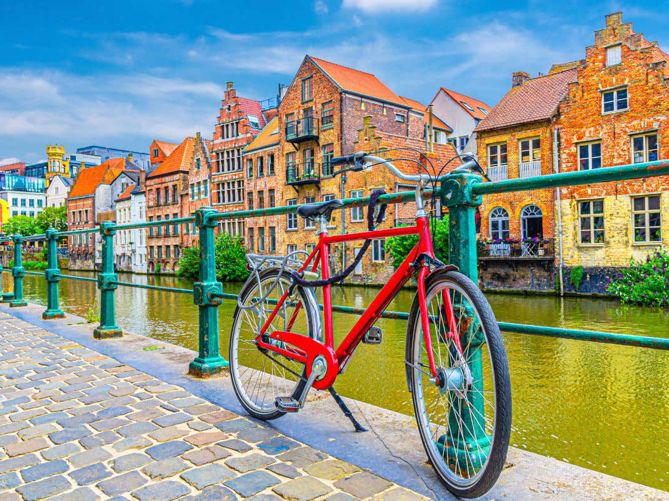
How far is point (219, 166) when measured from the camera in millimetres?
43765

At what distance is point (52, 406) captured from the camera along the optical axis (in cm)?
367

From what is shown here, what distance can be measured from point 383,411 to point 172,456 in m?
1.25

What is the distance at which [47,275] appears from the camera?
8.13 metres

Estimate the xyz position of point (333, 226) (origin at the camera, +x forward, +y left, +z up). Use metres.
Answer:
(32.57, 0.07, 1.40)

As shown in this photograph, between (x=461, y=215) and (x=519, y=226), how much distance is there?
25.7 m

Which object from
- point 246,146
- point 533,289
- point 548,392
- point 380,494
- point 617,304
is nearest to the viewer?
point 380,494

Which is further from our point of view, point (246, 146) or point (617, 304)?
point (246, 146)

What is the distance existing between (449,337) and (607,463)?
4.16 metres

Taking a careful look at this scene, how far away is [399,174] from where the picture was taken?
2546 mm

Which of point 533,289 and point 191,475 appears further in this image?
point 533,289

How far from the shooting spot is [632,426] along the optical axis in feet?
21.3

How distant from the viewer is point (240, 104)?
43.3 m

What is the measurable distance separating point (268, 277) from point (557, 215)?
24341 mm

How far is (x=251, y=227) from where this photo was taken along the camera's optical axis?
130 ft

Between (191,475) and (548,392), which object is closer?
(191,475)

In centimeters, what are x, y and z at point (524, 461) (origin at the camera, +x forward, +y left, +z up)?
(248, -84, -94)

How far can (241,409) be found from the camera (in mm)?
3521

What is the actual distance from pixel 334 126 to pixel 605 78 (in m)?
15.5

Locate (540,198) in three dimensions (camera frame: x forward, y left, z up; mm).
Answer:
(25829, -9519, 2424)

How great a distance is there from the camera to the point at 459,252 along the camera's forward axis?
8.02ft

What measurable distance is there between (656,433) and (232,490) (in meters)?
5.75

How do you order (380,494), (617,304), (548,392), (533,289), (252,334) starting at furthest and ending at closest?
(533,289)
(617,304)
(548,392)
(252,334)
(380,494)
